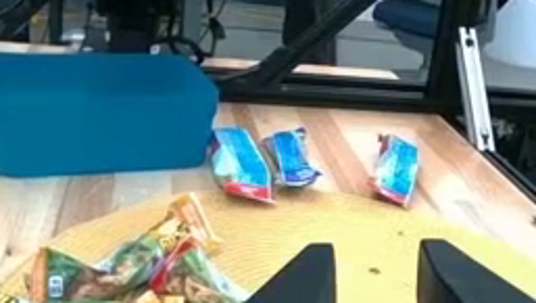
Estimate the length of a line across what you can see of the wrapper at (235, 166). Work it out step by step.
True size ≈ 4.5 cm
Edge pixels: (213, 171), (266, 161)
Size in the image = √((266 - 213)² + (171 - 161)²) = 54 px
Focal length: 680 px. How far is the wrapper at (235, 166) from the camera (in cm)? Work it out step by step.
Distance from the camera = focal length · true size / size in the image = 680 · 4.5 / 54 = 56.7 cm
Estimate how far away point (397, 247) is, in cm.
49.6
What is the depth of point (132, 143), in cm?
55.0
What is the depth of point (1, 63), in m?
0.587
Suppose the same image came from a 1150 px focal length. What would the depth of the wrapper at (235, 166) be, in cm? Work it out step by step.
Distance from the camera = focal length · true size / size in the image = 1150 · 4.5 / 54 = 95.8 cm
